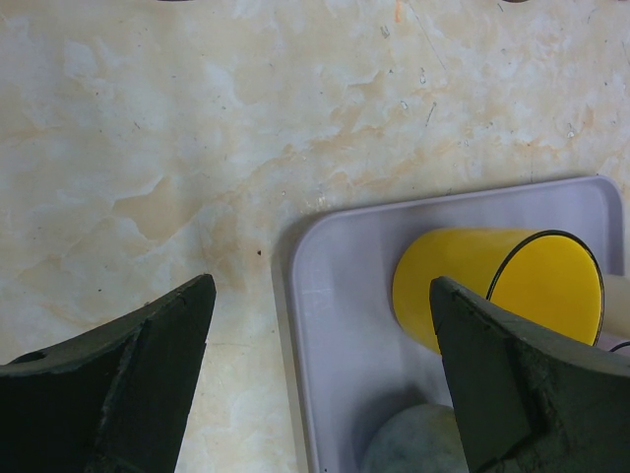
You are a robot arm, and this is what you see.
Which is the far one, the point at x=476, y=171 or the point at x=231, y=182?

The point at x=476, y=171

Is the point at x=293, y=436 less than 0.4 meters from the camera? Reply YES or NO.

YES

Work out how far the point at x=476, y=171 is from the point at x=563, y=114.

0.106 meters

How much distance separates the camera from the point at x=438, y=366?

0.274 meters

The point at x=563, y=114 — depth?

0.313 meters

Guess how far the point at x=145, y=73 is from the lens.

0.192 meters

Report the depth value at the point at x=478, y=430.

0.103 meters

